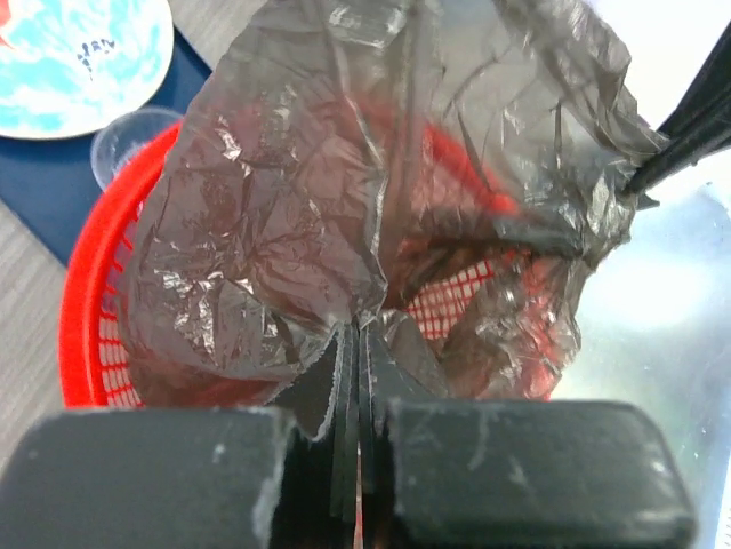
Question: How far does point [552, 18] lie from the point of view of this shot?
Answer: 166 millimetres.

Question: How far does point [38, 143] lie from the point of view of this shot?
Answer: 373 millimetres.

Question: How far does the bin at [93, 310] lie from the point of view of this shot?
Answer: 186 millimetres.

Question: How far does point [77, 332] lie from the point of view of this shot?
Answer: 184 millimetres.

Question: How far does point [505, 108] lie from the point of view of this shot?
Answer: 172 millimetres.

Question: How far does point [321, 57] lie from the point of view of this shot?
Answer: 153 millimetres.

